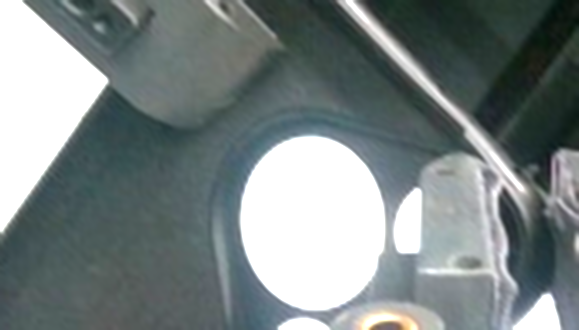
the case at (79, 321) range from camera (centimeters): 10.7
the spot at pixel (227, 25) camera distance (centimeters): 11.2
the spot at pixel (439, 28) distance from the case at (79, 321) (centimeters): 159.2
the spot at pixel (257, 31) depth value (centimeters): 10.4
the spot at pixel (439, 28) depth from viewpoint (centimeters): 162.1
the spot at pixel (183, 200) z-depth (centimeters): 10.5
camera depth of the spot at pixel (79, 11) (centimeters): 11.9
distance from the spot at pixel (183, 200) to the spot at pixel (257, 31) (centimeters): 2.5
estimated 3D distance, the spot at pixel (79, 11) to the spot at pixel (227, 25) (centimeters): 2.3
